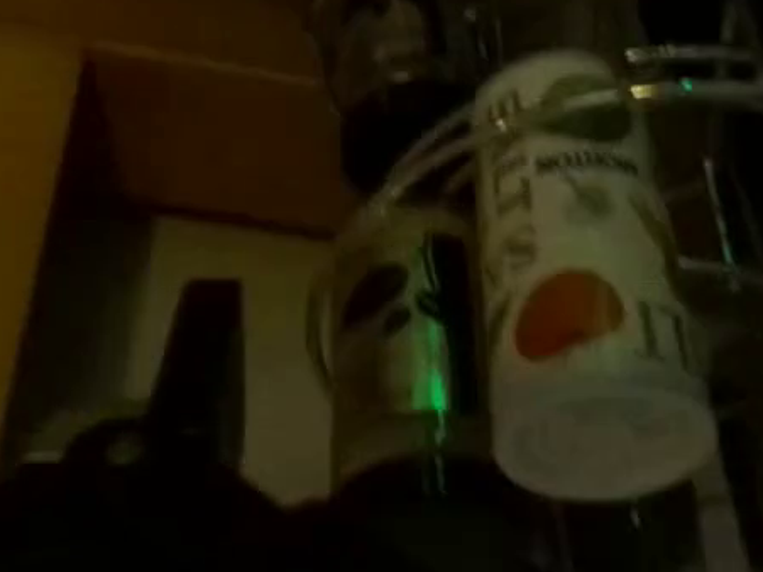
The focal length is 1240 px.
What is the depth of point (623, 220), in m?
0.25
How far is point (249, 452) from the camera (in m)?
0.50
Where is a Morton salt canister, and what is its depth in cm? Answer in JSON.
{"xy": [599, 395], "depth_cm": 22.1}
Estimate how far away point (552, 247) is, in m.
0.24
